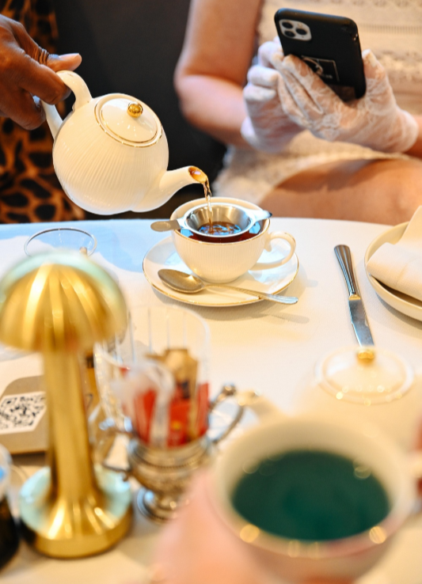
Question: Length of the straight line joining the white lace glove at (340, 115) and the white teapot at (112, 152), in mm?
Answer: 390

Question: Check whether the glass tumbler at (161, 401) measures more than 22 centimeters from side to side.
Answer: nope

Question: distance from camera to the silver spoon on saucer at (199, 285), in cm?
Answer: 85.7

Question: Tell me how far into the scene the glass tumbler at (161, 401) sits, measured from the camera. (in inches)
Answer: 23.3

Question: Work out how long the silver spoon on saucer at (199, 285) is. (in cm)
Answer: 13.4

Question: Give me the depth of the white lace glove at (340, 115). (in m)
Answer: 1.129

